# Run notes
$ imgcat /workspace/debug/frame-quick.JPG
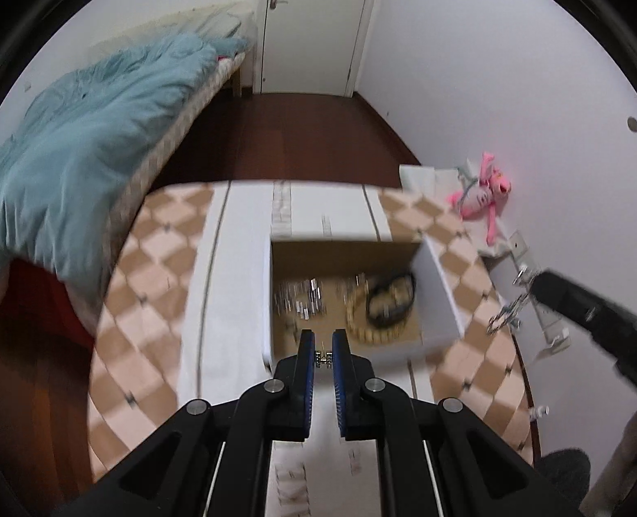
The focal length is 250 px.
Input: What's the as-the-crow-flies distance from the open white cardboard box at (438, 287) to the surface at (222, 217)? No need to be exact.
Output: 29 cm
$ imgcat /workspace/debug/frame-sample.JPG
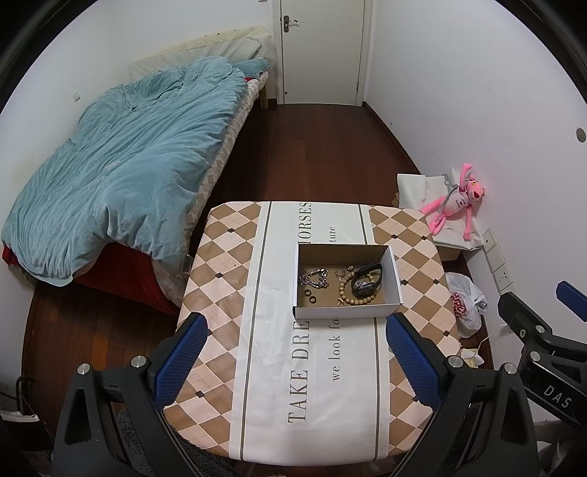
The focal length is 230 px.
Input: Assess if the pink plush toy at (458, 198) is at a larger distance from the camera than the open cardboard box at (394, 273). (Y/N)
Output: Y
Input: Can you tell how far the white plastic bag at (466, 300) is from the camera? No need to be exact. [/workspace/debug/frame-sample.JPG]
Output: Close to 64 cm.
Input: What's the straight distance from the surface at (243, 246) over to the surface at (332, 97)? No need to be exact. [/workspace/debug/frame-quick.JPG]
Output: 221 cm or so.
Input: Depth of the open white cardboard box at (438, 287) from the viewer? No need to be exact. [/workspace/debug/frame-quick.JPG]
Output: The open white cardboard box at (438, 287) sits about 24 cm away.
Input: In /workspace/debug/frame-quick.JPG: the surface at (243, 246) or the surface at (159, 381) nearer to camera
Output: Closer: the surface at (159, 381)
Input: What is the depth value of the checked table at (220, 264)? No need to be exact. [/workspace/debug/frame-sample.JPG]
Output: The depth is 46 cm.
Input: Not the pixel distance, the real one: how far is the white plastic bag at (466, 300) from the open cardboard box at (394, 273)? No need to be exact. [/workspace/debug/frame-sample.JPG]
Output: 56 cm or so.
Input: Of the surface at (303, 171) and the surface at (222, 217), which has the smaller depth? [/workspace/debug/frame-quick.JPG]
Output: It's the surface at (222, 217).
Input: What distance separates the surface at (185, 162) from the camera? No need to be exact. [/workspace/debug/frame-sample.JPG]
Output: It's about 50 cm away.
